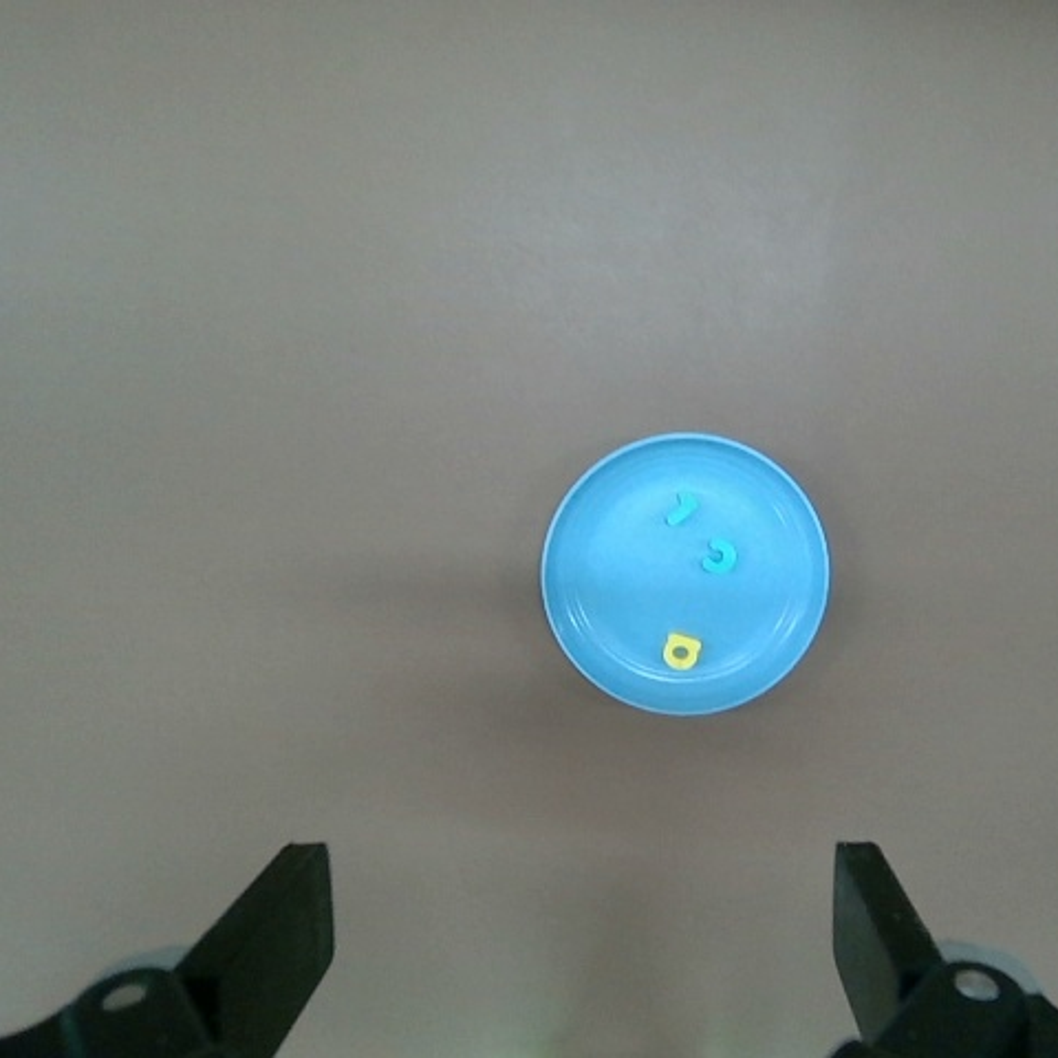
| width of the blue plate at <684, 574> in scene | 19.6 cm. |
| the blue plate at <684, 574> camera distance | 60.6 cm. |
